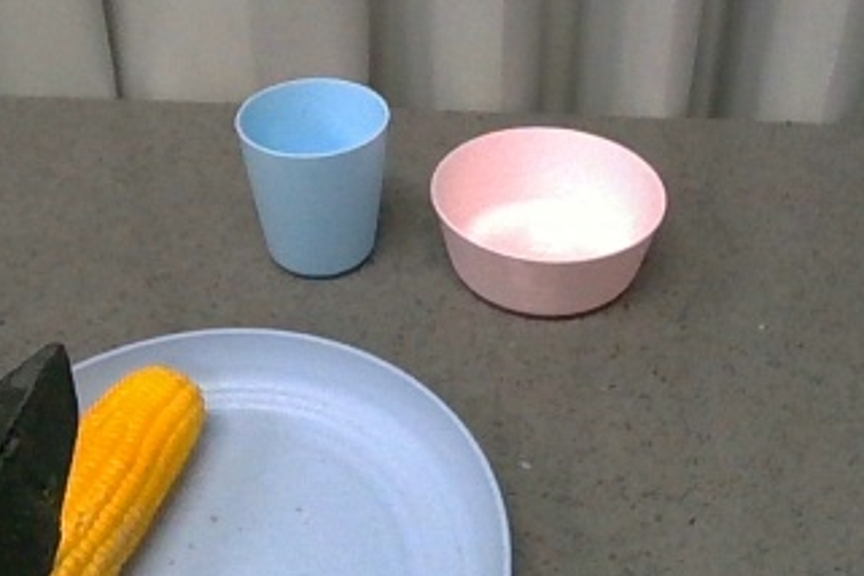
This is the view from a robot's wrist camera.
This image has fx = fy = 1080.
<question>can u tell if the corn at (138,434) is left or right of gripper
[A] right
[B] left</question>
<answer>[B] left</answer>
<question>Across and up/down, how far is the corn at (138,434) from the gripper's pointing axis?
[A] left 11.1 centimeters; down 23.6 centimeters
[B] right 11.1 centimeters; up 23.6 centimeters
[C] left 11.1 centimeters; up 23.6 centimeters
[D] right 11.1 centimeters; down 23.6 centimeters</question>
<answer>[A] left 11.1 centimeters; down 23.6 centimeters</answer>
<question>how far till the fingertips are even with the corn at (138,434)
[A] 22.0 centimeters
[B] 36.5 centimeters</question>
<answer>[A] 22.0 centimeters</answer>
